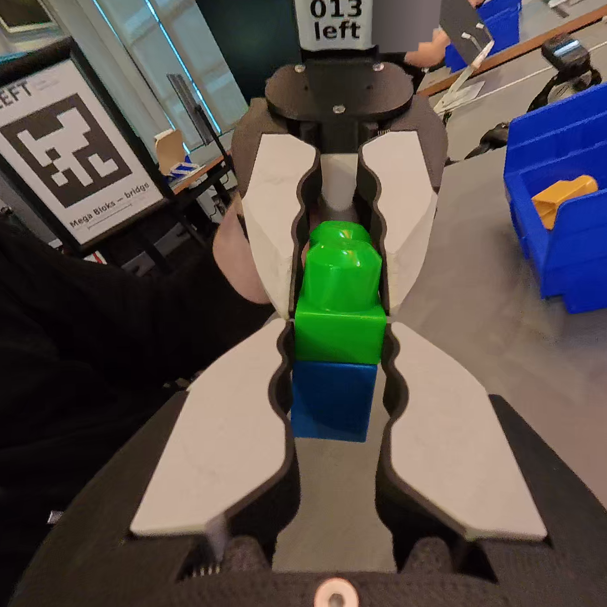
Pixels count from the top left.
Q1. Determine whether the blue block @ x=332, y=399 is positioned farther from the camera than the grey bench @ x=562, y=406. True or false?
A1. false

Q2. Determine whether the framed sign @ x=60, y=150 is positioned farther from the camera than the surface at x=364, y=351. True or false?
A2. true

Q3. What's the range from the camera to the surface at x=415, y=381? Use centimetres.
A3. 9.3

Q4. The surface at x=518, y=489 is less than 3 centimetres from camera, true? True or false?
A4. false

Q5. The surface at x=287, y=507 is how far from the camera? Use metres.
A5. 0.071

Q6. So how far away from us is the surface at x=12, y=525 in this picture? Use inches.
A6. 10.1

